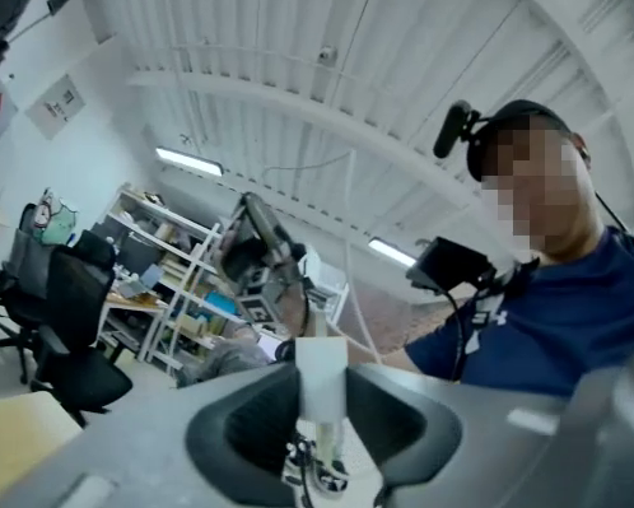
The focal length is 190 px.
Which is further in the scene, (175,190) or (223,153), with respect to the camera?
(175,190)

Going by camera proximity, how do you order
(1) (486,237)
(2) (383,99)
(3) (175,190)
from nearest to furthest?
(2) (383,99)
(1) (486,237)
(3) (175,190)

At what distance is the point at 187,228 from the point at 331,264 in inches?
90.46

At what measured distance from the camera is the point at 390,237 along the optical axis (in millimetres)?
2777

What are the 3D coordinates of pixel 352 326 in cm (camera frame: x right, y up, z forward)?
(97.8, -200.6, 503.5)

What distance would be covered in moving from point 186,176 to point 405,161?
3447mm

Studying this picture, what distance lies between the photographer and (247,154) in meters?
2.312

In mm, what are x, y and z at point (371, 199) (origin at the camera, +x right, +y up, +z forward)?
(660, 676, 2281)

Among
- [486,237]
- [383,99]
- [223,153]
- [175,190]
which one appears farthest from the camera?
[175,190]

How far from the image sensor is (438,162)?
1.497 m

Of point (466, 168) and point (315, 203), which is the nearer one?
point (466, 168)

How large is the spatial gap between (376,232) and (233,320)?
90.52 inches

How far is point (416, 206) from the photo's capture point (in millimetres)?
2067

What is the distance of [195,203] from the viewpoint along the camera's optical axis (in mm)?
3105

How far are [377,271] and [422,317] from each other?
50.00 inches

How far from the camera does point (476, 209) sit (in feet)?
4.923

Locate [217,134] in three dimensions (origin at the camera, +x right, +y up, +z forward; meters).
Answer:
(-1.265, 1.556, 2.106)

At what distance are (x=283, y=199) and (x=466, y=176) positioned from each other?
2.332 meters

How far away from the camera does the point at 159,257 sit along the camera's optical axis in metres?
1.861

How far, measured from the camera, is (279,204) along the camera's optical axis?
282.4 cm

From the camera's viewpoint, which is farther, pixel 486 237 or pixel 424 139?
pixel 486 237

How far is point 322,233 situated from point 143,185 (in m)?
3.240

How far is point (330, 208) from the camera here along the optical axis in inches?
107.37
